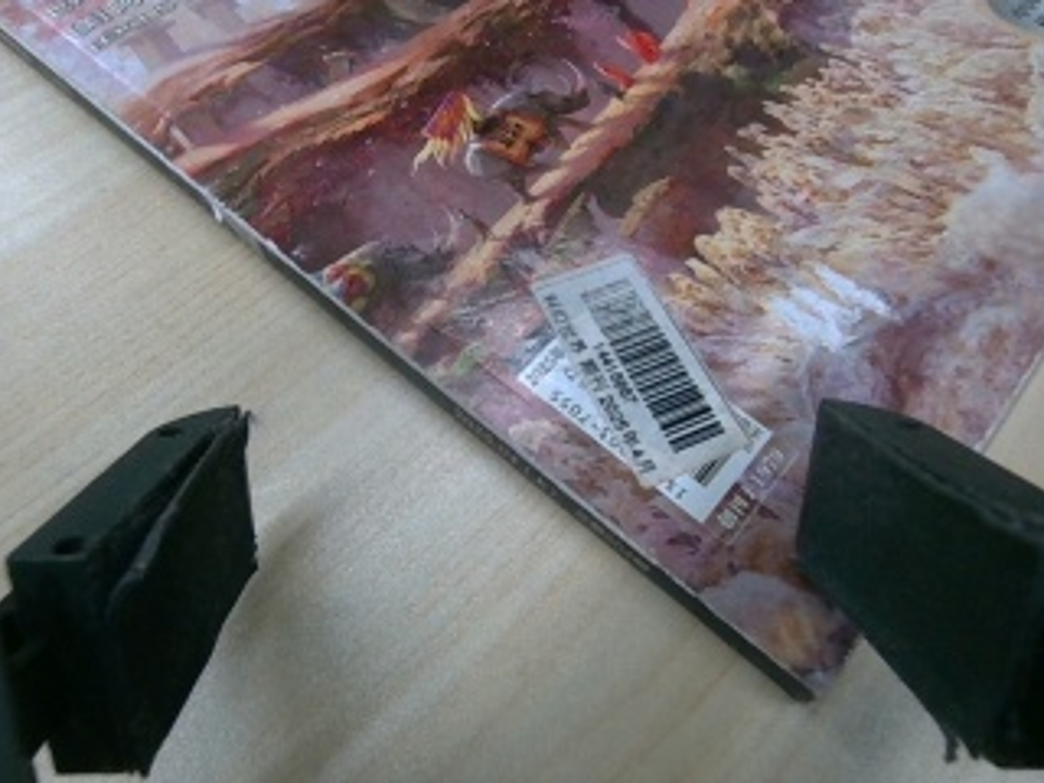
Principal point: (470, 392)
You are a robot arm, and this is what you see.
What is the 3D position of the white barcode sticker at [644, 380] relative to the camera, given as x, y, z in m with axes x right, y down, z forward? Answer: 0.028, -0.002, 0.114
